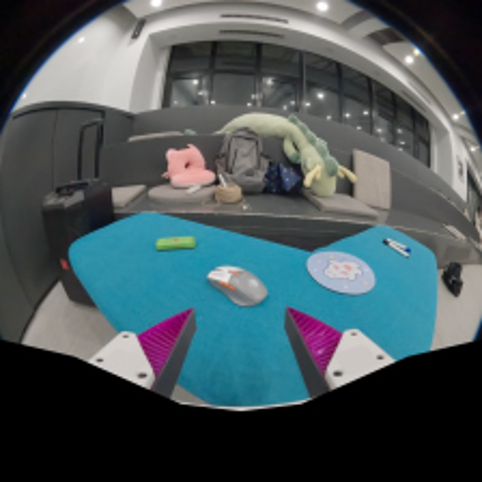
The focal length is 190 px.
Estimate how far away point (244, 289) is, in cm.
33.3
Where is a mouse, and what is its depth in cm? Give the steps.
Pixel: (242, 287)
Opposite edges: (227, 295), (248, 274)
Apparent span = √((248 - 227)² + (295 - 274)²) = 30 px
True span ≈ 5.7 cm
Depth = focal length · true span / apparent span = 190 · 5.7 / 30 = 36.1 cm
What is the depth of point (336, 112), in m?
2.26
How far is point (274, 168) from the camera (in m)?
1.17
